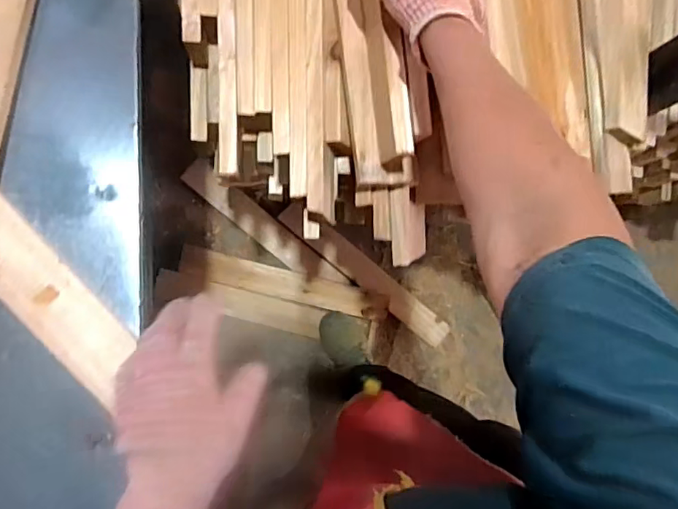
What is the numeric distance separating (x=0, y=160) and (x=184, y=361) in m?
0.320

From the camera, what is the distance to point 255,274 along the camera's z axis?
130.8 cm

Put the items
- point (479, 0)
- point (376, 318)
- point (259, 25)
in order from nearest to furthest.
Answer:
point (479, 0)
point (259, 25)
point (376, 318)

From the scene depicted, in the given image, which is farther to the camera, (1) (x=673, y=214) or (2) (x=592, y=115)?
(1) (x=673, y=214)

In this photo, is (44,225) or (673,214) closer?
(44,225)

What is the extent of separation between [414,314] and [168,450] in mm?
1034

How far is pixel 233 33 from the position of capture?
60.2cm

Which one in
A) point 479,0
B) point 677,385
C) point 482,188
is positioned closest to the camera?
point 677,385

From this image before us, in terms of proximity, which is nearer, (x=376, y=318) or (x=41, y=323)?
(x=41, y=323)

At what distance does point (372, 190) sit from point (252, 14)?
0.230 metres

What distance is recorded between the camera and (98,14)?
581mm

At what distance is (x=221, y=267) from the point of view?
1.301 meters

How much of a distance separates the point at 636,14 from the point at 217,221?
0.944 meters

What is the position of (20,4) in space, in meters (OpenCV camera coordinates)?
(-0.311, -0.242, 0.556)

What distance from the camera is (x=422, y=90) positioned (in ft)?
1.803

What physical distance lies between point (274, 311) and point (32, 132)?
81.0 centimetres

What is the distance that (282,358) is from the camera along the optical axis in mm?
1331

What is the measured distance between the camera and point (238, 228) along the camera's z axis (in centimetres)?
131.8

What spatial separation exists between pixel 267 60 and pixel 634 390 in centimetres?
51.1

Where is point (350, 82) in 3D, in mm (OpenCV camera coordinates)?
(14, -188, 607)

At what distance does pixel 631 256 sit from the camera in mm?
285

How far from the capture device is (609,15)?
2.157ft

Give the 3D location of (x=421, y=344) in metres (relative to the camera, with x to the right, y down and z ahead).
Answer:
(0.221, 0.242, 1.388)
